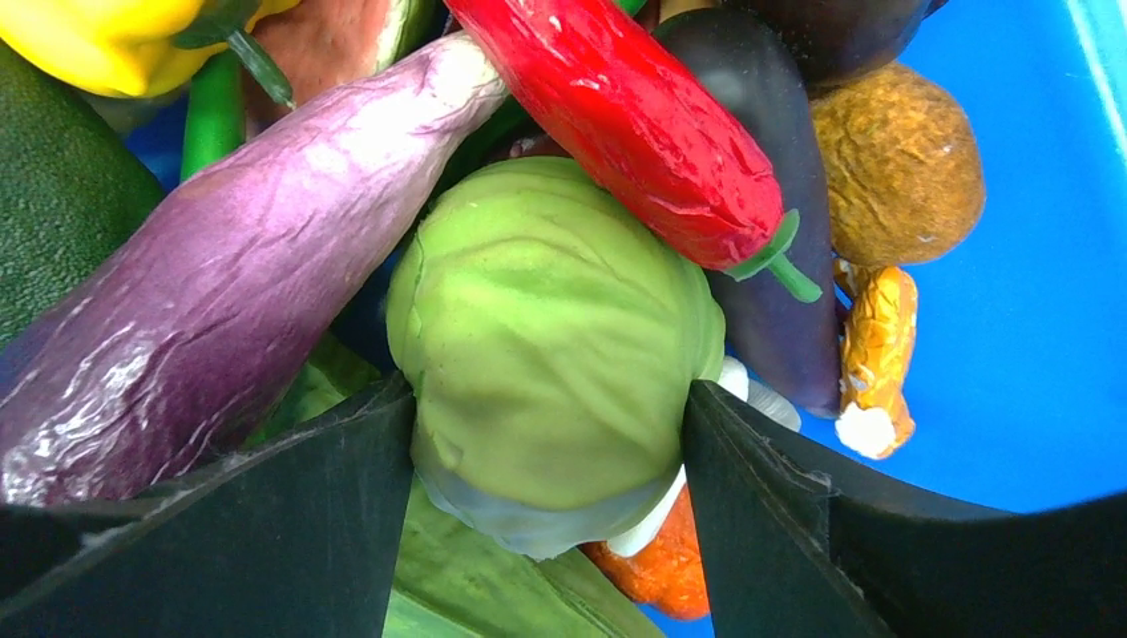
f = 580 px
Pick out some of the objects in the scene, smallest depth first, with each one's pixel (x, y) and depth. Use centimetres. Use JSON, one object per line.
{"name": "purple eggplant", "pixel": [164, 360], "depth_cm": 9.4}
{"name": "red chili pepper", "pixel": [638, 121], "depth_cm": 9.8}
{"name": "yellow bell pepper", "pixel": [110, 48], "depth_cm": 10.2}
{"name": "green pepper", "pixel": [214, 122], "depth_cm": 13.8}
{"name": "brown potato", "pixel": [903, 160], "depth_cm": 15.2}
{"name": "green leafy vegetable", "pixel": [331, 372], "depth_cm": 15.7}
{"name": "green leafy vegetable", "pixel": [452, 580], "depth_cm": 15.8}
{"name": "dark purple eggplant", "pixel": [792, 344], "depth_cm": 17.6}
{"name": "blue plastic bin", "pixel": [1016, 392], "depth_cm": 19.9}
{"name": "orange ginger root", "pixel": [875, 420], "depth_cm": 20.8}

